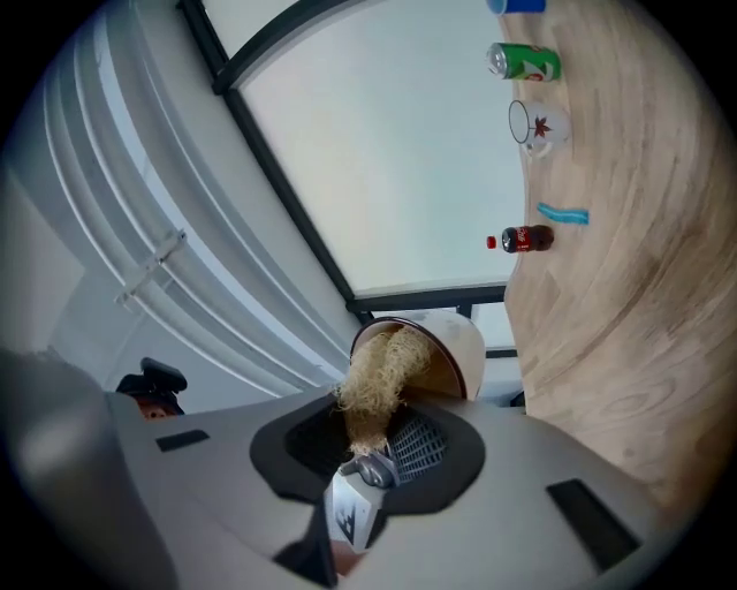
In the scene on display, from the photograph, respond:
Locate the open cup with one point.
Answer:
[455, 347]

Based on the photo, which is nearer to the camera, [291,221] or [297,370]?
[291,221]

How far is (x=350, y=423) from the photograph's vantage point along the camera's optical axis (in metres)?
0.087

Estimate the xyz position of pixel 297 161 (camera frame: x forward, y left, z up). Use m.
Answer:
(0.736, 0.381, 0.709)

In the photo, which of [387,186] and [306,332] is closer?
[387,186]

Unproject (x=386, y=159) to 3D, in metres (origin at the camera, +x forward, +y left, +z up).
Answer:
(0.664, -0.072, 0.622)

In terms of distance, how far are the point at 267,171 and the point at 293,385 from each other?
1.386 meters

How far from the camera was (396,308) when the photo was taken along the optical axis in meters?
1.301

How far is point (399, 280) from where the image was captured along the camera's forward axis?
1229 millimetres

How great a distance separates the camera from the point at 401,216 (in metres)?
0.865

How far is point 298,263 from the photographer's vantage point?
99.8 cm

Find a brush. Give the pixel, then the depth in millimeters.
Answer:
(371, 398), 86 millimeters

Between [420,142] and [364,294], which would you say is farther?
[364,294]

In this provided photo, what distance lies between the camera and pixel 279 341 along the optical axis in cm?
104.7

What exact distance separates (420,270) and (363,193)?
23.36 inches

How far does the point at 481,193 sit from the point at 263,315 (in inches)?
53.43

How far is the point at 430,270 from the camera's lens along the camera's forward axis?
109.3 cm

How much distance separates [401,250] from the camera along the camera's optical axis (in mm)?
1032

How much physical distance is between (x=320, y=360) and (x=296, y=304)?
55.1 cm
